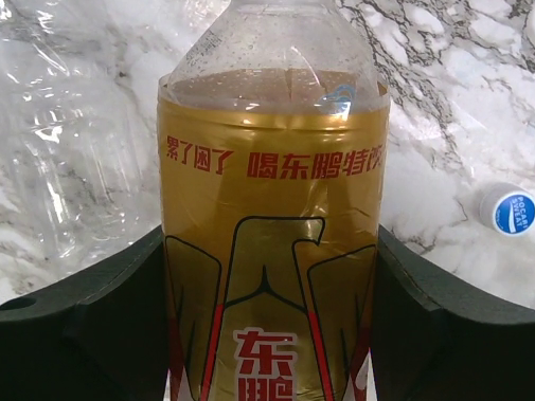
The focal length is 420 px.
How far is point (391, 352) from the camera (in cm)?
10.1
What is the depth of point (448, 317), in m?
0.068
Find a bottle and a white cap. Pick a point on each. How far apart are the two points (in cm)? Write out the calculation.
Bottle: at (39, 55), depth ≈ 23.0 cm
White cap: at (507, 211), depth ≈ 24.5 cm
Offset across the image ≈ 28.3 cm
Depth offset = 24.5 - 23.0 = 1.5 cm
Distance = √(offset across the image² + depth offset²) = √(28.3² + 1.5²) = 28.3 cm
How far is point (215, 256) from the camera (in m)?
0.104
